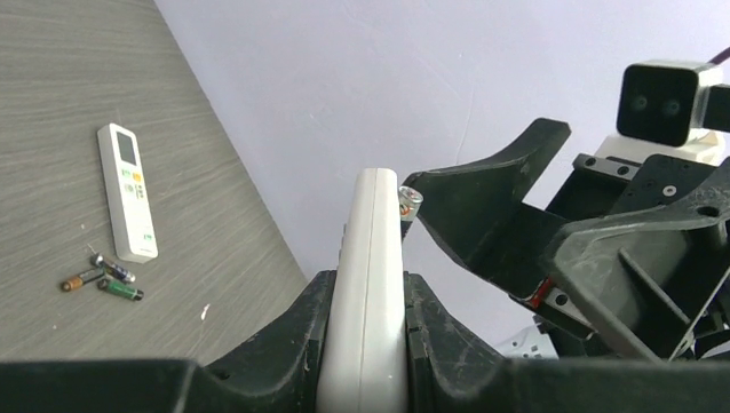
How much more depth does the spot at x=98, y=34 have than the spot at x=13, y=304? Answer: Something like 0.243 m.
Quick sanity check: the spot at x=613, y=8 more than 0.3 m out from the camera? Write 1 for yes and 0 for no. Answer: 1
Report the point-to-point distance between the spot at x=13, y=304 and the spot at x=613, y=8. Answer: My estimate is 0.799 m.
